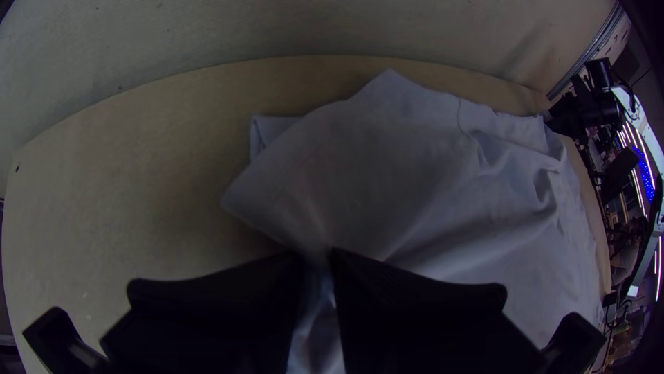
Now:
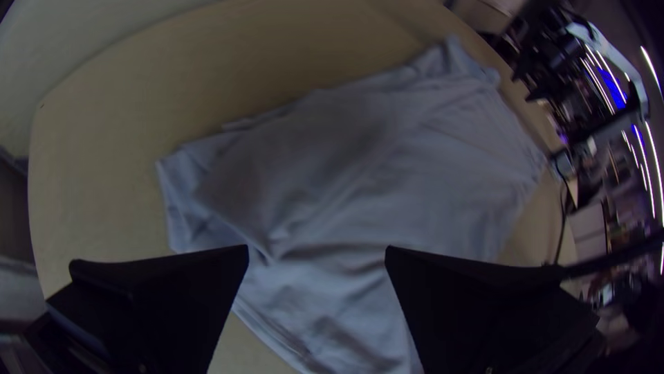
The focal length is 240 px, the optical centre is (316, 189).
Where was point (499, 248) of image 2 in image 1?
out of view
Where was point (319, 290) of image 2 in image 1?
out of view
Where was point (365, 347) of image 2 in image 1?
out of view
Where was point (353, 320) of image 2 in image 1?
out of view
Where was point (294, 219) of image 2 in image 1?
moved
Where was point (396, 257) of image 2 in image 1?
on the gripper
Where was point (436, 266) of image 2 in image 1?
on the gripper
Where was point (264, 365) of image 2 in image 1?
out of view
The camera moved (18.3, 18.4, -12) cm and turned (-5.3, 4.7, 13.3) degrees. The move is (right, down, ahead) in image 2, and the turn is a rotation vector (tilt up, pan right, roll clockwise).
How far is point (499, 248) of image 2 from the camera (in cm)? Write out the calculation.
Same point in image 1: out of view, so can't triangulate
Depth: about 24.2 cm
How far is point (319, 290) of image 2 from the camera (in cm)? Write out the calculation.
Same point in image 1: out of view, so can't triangulate
Depth: about 18.5 cm
